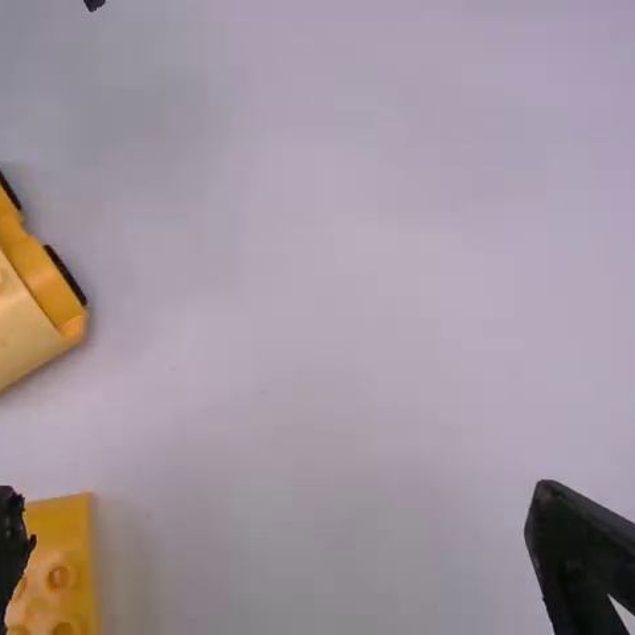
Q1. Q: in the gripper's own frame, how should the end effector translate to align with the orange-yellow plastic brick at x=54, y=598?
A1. 68 millimeters to the left and 73 millimeters down should do it.

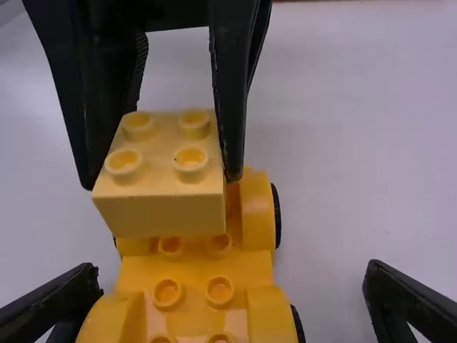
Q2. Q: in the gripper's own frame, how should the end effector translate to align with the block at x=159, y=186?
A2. 18 millimeters to the left and 40 millimeters up should do it.

